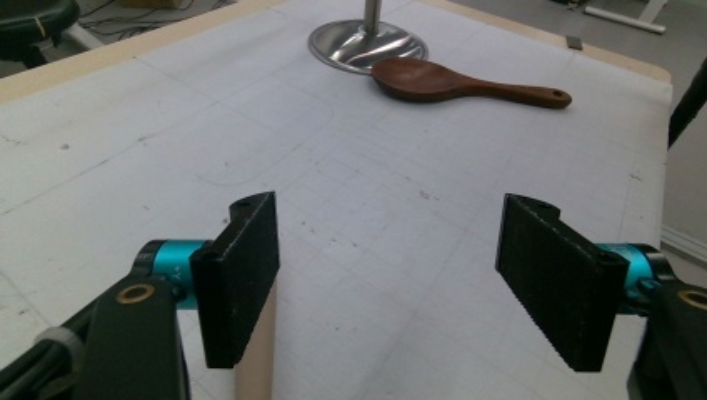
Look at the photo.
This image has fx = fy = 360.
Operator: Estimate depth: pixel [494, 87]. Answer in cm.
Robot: 38.2
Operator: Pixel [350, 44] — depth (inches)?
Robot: 16.9
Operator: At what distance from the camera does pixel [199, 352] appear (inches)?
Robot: 7.4
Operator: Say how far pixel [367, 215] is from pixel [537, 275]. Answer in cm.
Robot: 17.6
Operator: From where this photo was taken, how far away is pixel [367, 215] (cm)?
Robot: 26.1
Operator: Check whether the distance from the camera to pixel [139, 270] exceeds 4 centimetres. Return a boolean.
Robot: true
